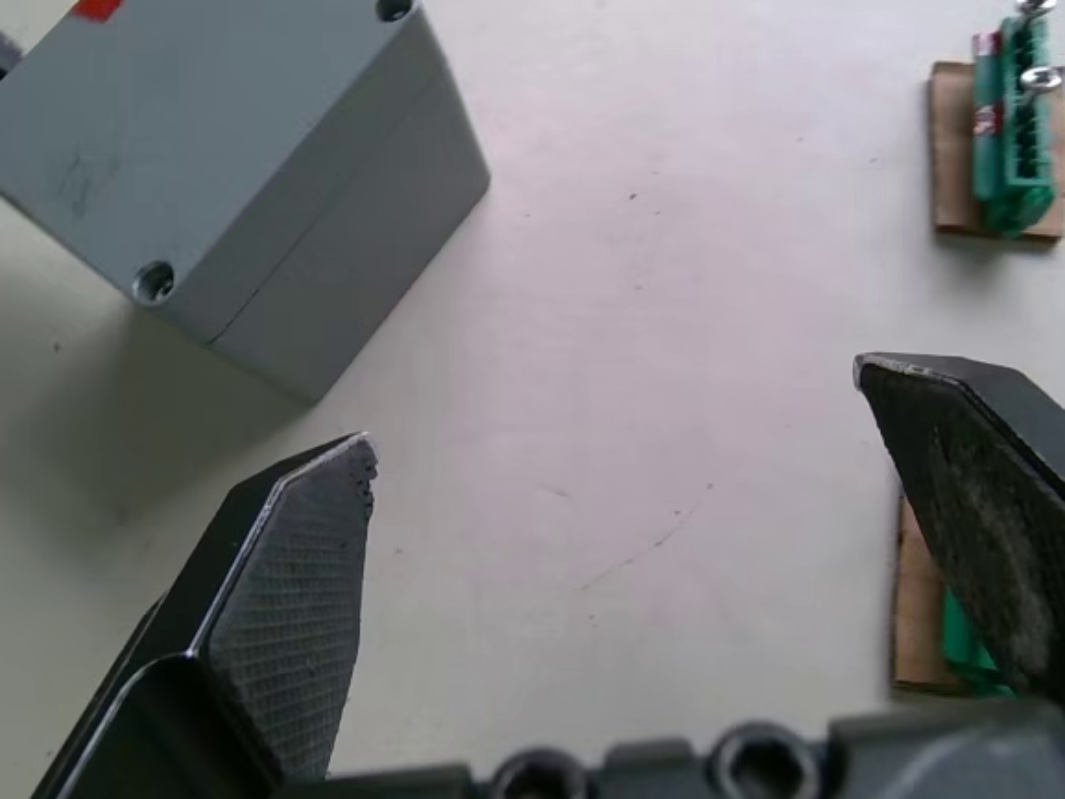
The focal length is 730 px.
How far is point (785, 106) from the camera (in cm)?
19.0
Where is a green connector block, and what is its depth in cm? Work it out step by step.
Location: (1012, 130)
Endpoints: (1014, 19), (1014, 235)
Span in pixels = 235 - 19 = 216 px
Actual span ≈ 5.0 cm
Depth = focal length × actual span / span in pixels = 730 × 5.0 / 216 = 16.9 cm
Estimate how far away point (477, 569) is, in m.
0.162
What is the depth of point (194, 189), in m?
0.128
